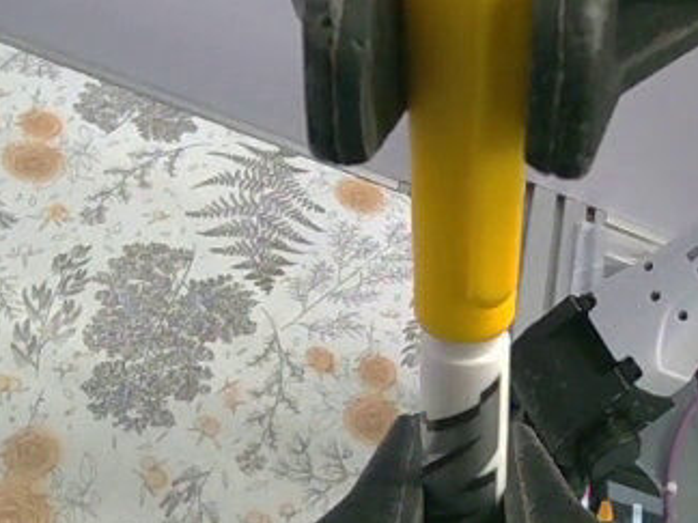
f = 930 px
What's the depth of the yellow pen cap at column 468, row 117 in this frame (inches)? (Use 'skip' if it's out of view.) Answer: 3.3 inches
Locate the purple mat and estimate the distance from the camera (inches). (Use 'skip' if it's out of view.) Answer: skip
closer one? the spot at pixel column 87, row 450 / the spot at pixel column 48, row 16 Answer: the spot at pixel column 87, row 450
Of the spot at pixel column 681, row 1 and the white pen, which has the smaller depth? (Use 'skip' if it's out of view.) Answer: the white pen
